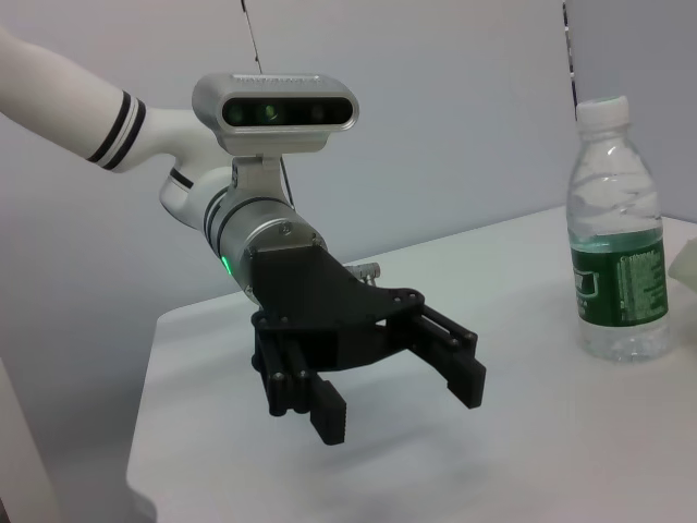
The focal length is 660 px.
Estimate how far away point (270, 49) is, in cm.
80.5
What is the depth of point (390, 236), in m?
0.902
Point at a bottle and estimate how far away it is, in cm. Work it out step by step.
Position in the image: (613, 215)
Edge pixels: (599, 101), (632, 361)
Span in pixels = √((632 - 599)² + (361 - 101)²) = 262 px
Actual span ≈ 17.9 cm
Depth = focal length × actual span / span in pixels = 660 × 17.9 / 262 = 45.1 cm
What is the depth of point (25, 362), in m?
0.835
